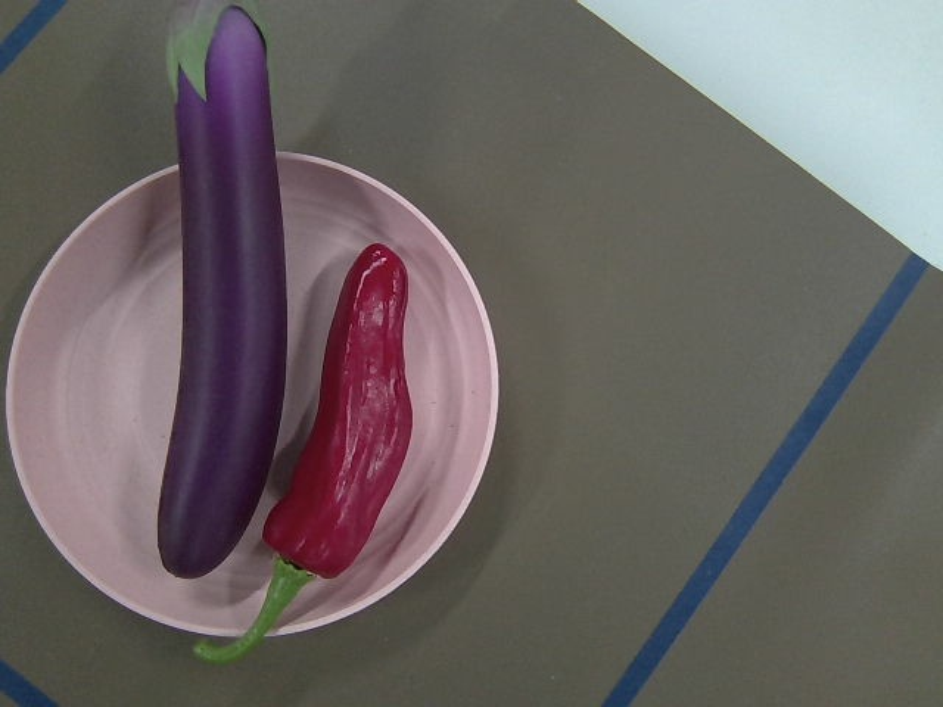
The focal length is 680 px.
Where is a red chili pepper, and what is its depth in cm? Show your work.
Location: (318, 526)
Endpoints: (269, 628), (406, 293)
Span in the image = sqrt((406 - 269)^2 + (628 - 293)^2) = 362 px
Real span ≈ 14.3 cm
Distance = focal length * real span / span in the image = 680 * 14.3 / 362 = 26.9 cm
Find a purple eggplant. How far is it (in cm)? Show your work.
Location: (227, 413)
Endpoints: (184, 288), (285, 290)
Span in the image = sqrt((285 - 184)^2 + (290 - 288)^2) = 101 px
Real span ≈ 3.8 cm
Distance = focal length * real span / span in the image = 680 * 3.8 / 101 = 25.6 cm
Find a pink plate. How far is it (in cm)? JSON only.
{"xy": [96, 345], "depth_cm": 29.8}
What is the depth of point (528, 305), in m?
0.315
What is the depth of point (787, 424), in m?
0.314
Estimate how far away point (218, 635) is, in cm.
26.9
